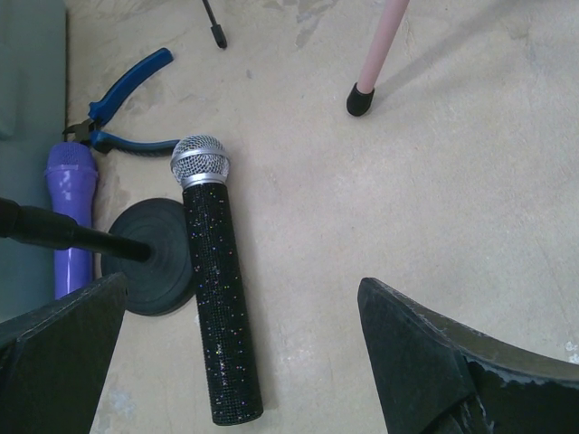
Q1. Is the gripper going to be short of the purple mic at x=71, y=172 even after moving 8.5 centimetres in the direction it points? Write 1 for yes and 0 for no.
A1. 1

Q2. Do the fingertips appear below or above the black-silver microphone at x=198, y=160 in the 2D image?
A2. Below

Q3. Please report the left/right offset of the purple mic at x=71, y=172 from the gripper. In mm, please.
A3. 176 millimetres left

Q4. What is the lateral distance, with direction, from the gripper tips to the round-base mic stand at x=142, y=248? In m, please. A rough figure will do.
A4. 0.10 metres left

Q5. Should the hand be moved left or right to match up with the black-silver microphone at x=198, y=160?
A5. Left

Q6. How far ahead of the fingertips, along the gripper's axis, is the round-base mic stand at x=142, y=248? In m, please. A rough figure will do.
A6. Approximately 0.13 metres

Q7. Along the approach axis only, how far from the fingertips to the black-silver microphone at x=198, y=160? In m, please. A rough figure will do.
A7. Approximately 0.17 metres

